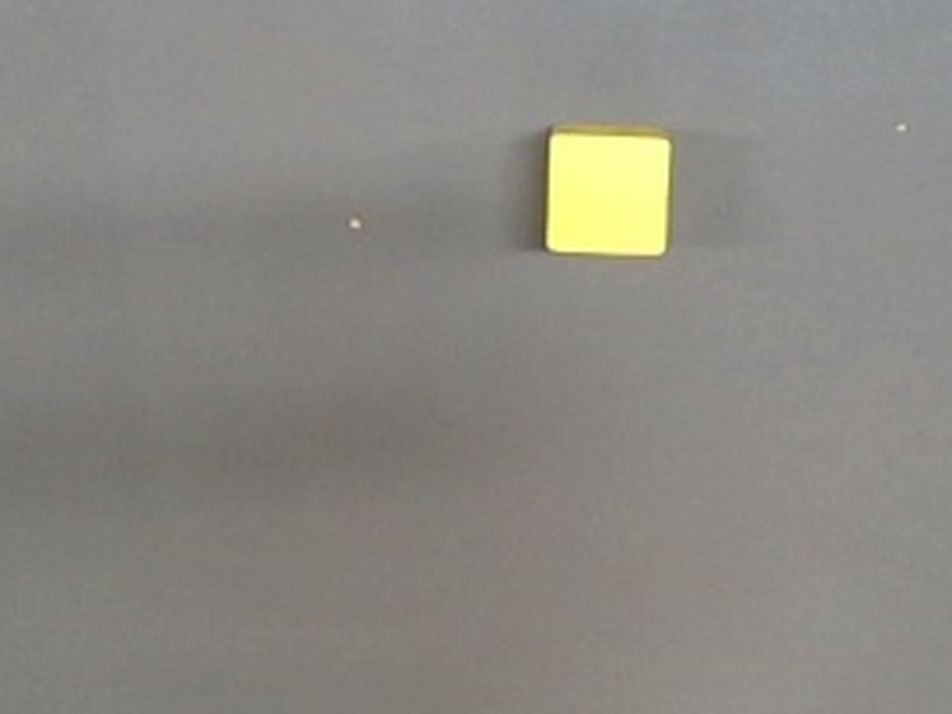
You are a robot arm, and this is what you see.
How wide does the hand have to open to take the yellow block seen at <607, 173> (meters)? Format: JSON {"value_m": 0.051}
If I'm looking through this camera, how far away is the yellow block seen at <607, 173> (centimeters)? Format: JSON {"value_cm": 56.5}
